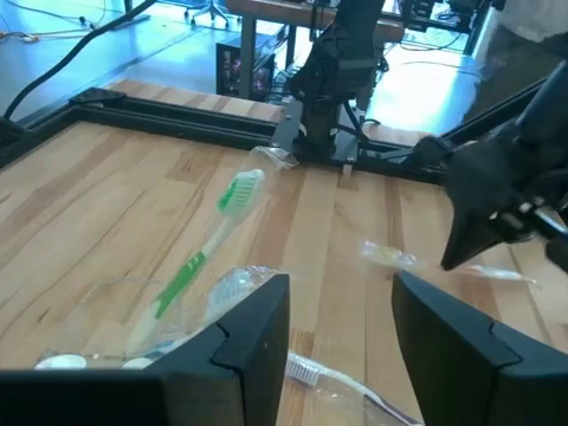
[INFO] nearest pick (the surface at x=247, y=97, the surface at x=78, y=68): the surface at x=247, y=97
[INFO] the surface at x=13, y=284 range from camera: 34.5 cm
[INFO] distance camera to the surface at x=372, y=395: 27.7 cm
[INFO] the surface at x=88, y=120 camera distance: 60.1 cm
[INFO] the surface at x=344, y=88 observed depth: 49.0 cm
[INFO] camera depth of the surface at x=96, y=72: 298.5 cm
